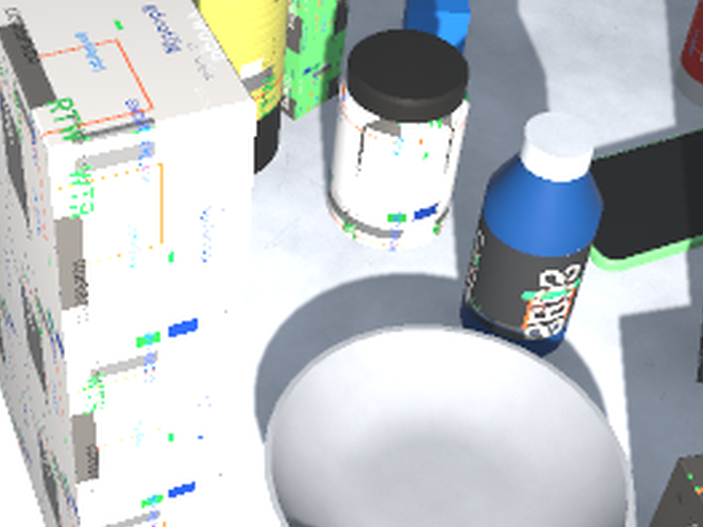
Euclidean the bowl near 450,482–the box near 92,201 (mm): 301
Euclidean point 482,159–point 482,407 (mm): 179
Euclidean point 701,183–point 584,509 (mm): 232
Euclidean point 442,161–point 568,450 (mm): 148
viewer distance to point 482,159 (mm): 758
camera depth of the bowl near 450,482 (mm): 607
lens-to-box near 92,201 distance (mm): 349
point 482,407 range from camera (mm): 630
